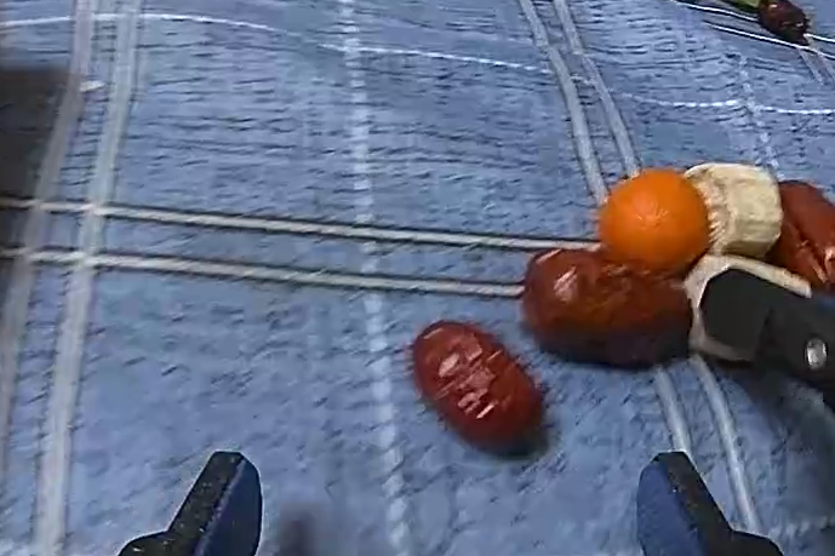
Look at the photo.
Which side edge, right or left, could the dark date at (585, 304) reach with the shorter sideways trip? Answer in JSON. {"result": "right"}
If this image were displayed normally, would the dark date at (585, 304) show up on the left or right half? Answer in JSON. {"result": "right"}
